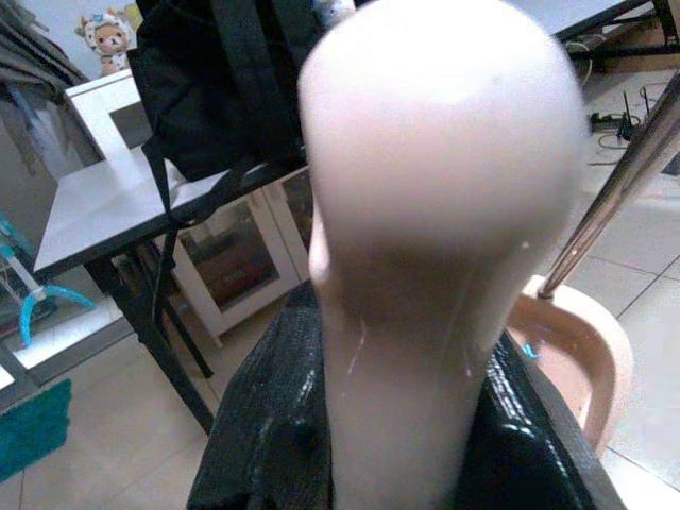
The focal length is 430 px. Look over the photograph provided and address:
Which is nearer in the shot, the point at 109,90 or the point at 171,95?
the point at 171,95

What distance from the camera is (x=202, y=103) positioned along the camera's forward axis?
51.3 cm

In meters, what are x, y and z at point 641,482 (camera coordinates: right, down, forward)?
(0.479, 0.361, 0.691)

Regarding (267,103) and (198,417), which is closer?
(267,103)

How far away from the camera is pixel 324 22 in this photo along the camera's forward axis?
57.3 centimetres

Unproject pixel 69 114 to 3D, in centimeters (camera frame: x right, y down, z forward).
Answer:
(-76.3, -40.2, 119.6)

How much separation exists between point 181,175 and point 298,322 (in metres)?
0.572

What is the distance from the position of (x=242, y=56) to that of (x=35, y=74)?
986 mm

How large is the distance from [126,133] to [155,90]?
0.565 m

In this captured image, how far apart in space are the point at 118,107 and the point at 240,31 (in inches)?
28.06

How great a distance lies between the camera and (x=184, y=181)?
1.915ft

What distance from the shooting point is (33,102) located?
115.9cm

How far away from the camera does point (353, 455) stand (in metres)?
0.060

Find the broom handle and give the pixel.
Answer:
(610, 196)

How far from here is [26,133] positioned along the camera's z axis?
1.185m

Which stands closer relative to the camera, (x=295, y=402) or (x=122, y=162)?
(x=295, y=402)

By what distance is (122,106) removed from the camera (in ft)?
3.237

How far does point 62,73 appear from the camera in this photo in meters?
1.121
